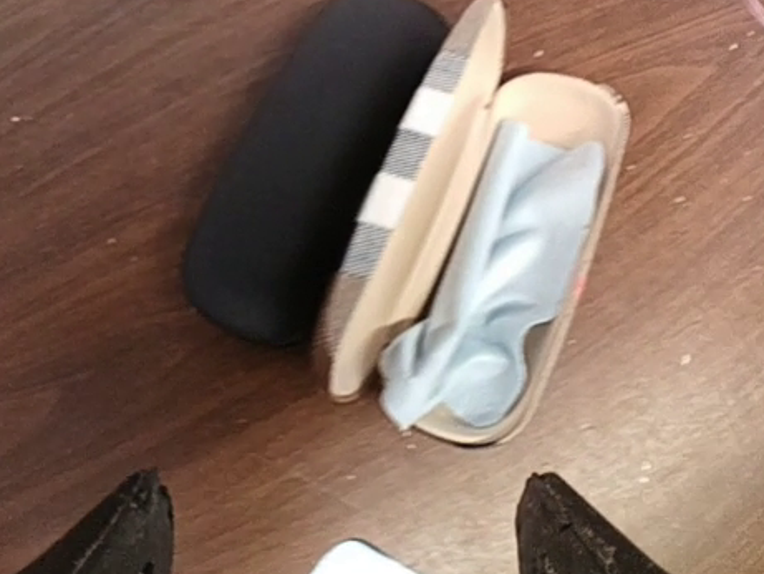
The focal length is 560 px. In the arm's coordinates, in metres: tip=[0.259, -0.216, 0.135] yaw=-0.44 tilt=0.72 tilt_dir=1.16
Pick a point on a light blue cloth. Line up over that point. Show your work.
Light blue cloth: pixel (511, 271)
Where the gripper would land: (352, 439)
Error right in the image ≈ 0.062 m
Error up in the image ≈ 0.065 m
Image right, in the arm's axes = (cos(yaw), sin(yaw)) = (cos(-0.44), sin(-0.44)) = (0.905, -0.426)
Image up, in the arm's axes = (-sin(yaw), cos(yaw)) = (0.426, 0.905)
Move = error right × image right + error up × image up = 0.062 × (0.905, -0.426) + 0.065 × (0.426, 0.905) = (0.084, 0.032) m
Target = tip + move = (0.259, -0.216) + (0.084, 0.032) = (0.343, -0.184) m
Distance to move = √(0.084² + 0.032²) = 0.090 m
Already lined up (within 0.02 m)? 0.090 ≥ 0.02, so no
